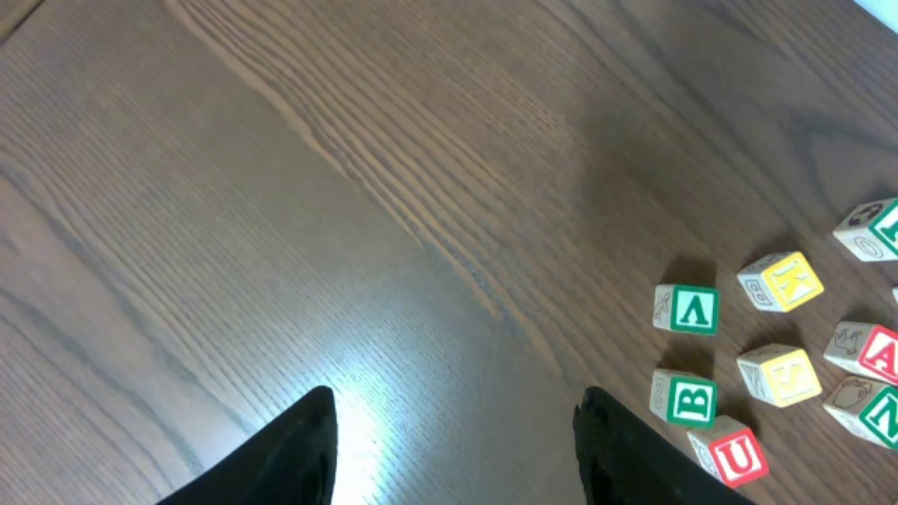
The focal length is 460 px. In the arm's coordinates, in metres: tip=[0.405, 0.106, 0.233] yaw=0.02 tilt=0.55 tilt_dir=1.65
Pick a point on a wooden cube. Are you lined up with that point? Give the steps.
Wooden cube: pixel (862, 349)
Spot straight below the gripper: (462, 331)
Offset right in the image ≈ 0.257 m
Offset up in the image ≈ -0.005 m
Image right, in the arm's axes = (cos(yaw), sin(yaw)) = (cos(0.02), sin(0.02)) = (1.000, 0.020)
Image up, in the arm's axes = (-sin(yaw), cos(yaw)) = (-0.020, 1.000)
Move = offset right * image right + offset up * image up = 0.257 * (1.000, 0.020) + (-0.005) * (-0.020, 1.000) = (0.257, 0.000) m
New position = tip + move = (0.405, 0.106) + (0.257, 0.000) = (0.662, 0.106) m
Distance to move = sqrt(0.257^2 + 0.000^2) = 0.257 m
Lined up (within 0.02 m)? 0.257 >= 0.02, so no
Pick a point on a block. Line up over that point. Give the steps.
Block: pixel (780, 282)
Spot straight below the gripper: (462, 331)
Offset right in the image ≈ 0.208 m
Offset up in the image ≈ 0.037 m
Image right, in the arm's axes = (cos(yaw), sin(yaw)) = (cos(0.02), sin(0.02)) = (1.000, 0.020)
Image up, in the arm's axes = (-sin(yaw), cos(yaw)) = (-0.020, 1.000)
Move = offset right * image right + offset up * image up = 0.208 * (1.000, 0.020) + 0.037 * (-0.020, 1.000) = (0.207, 0.041) m
New position = tip + move = (0.405, 0.106) + (0.207, 0.041) = (0.612, 0.147) m
Distance to move = sqrt(0.207^2 + 0.041^2) = 0.211 m
Already lined up (within 0.02 m)? 0.211 >= 0.02, so no
